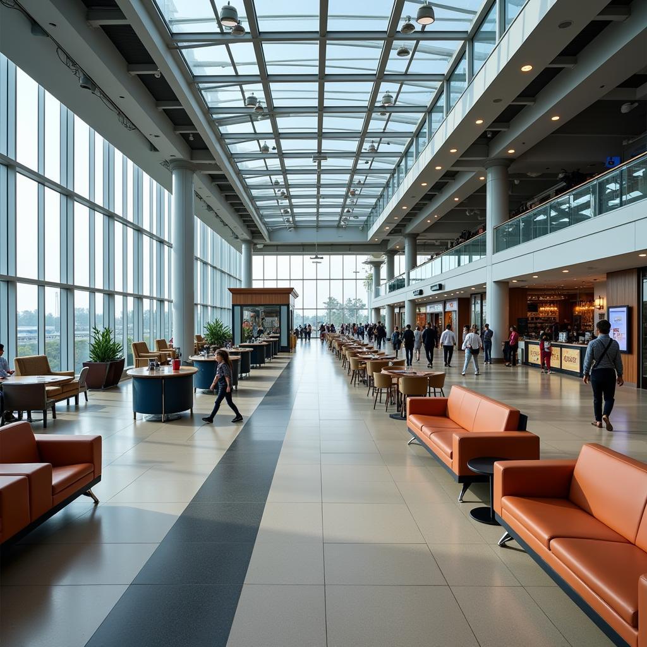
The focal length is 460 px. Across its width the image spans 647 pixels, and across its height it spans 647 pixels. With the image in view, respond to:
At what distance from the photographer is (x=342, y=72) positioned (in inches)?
460

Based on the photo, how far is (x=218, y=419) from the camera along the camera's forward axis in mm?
7527

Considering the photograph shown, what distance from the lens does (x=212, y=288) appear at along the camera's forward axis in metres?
26.8

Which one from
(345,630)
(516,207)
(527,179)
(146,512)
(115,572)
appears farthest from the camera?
(516,207)

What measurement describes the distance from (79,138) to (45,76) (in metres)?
2.81

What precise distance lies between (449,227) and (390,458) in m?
26.8

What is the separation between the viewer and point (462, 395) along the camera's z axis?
546cm

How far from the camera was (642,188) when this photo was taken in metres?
8.85

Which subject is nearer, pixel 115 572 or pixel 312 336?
pixel 115 572

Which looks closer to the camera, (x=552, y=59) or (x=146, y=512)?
(x=146, y=512)

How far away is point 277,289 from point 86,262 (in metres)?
11.4

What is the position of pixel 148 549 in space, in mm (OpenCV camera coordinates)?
(-1209, 1563, 3203)

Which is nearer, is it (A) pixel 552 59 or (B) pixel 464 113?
(A) pixel 552 59

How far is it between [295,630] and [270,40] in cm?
1065

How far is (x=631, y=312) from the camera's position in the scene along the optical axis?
1186 cm

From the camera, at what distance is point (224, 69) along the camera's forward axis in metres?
11.5

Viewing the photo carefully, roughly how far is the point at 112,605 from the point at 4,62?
10.3 metres

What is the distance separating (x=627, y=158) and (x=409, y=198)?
807 centimetres

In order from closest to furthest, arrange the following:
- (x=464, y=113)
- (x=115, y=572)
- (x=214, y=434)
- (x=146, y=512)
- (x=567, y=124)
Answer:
(x=115, y=572)
(x=146, y=512)
(x=214, y=434)
(x=464, y=113)
(x=567, y=124)

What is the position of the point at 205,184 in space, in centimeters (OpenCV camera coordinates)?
(-467, -550, 1827)

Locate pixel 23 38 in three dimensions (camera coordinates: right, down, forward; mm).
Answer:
(-5111, -4863, 7891)

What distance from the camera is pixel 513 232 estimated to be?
48.4 ft

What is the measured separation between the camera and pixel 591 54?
32.5ft
